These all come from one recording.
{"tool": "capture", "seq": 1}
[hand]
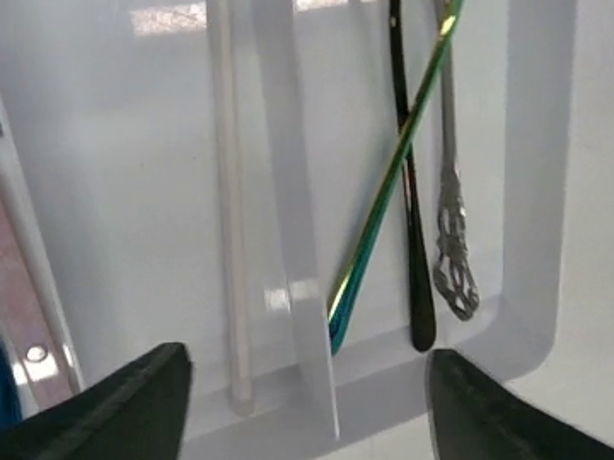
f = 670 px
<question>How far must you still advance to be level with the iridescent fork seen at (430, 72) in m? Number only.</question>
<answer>0.120</answer>
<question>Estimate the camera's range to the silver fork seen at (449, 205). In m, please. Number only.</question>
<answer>0.260</answer>
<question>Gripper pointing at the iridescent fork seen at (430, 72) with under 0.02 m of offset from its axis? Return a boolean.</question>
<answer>false</answer>
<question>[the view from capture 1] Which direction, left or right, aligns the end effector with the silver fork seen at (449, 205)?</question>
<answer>right</answer>
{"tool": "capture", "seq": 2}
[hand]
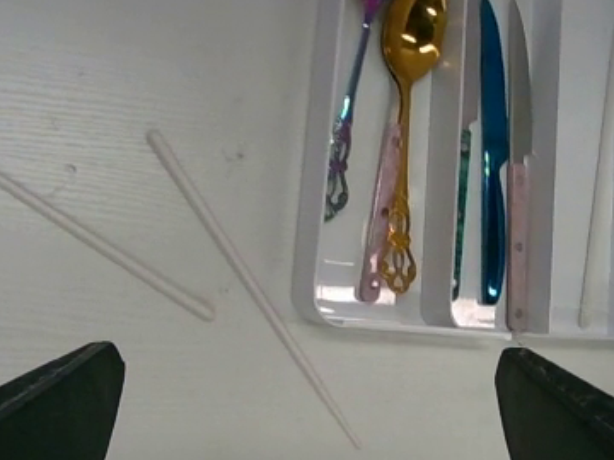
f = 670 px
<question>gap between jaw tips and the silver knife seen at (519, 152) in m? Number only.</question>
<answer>0.359</answer>
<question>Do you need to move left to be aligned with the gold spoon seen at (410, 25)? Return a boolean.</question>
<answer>false</answer>
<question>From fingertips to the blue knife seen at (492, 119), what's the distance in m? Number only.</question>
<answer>0.352</answer>
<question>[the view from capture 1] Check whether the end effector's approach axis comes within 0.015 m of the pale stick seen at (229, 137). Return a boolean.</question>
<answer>false</answer>
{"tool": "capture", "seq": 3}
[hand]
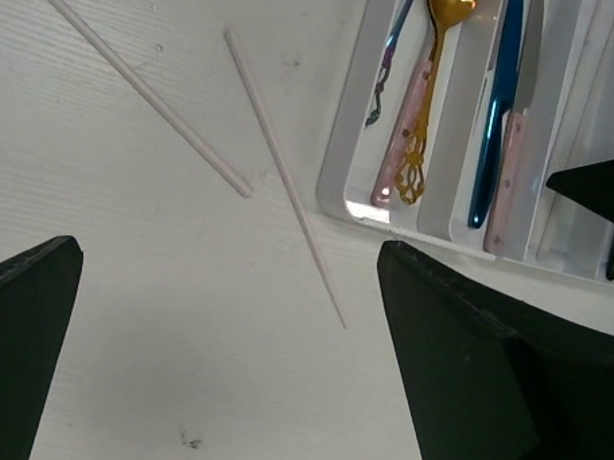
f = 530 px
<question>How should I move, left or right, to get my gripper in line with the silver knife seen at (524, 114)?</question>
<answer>right</answer>
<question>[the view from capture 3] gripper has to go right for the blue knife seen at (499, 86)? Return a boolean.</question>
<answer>true</answer>
